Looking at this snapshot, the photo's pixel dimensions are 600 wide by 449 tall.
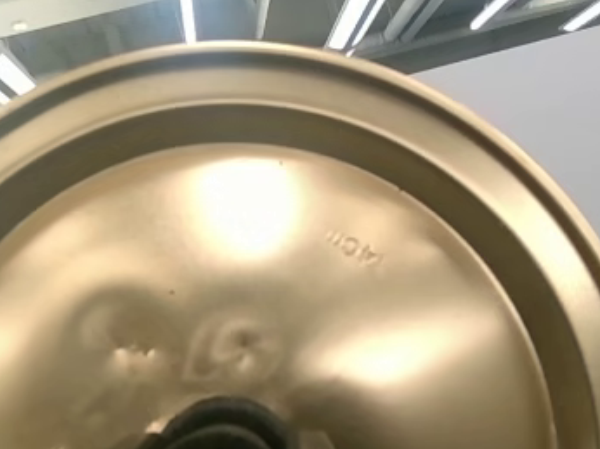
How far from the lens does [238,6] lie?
3.725 meters

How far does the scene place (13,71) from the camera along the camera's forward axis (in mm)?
2923

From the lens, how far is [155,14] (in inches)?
138.51

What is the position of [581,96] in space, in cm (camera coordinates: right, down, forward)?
(20.6, -9.3, 50.3)

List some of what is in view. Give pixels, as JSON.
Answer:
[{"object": "golden lid", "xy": [236, 314]}]

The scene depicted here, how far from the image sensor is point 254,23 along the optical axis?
3.723 metres

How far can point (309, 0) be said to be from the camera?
12.921 feet

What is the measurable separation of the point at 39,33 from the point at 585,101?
3.314 meters

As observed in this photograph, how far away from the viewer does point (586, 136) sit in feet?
1.646

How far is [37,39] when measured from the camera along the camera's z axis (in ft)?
11.080

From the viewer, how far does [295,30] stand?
394.3 cm

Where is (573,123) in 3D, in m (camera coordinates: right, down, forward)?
(0.199, -0.073, 0.501)
